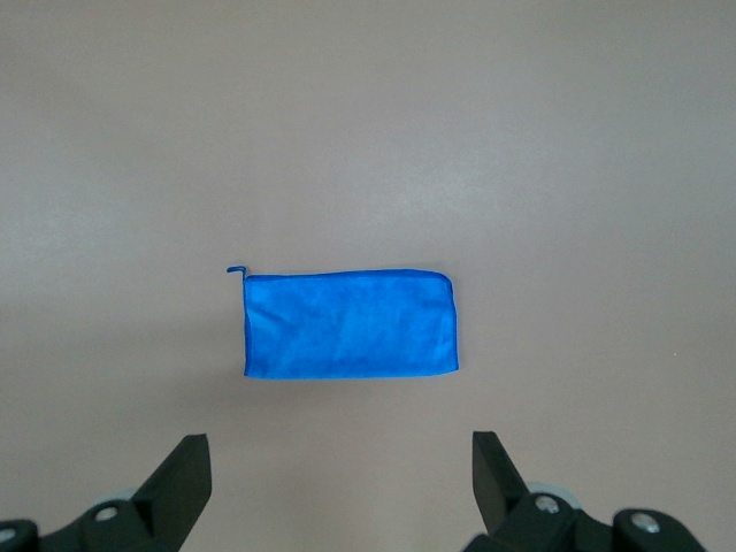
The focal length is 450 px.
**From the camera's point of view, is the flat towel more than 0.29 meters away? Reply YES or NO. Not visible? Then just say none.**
YES.

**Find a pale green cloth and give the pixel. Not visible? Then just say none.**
none

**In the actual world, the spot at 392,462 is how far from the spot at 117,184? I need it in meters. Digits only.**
0.551

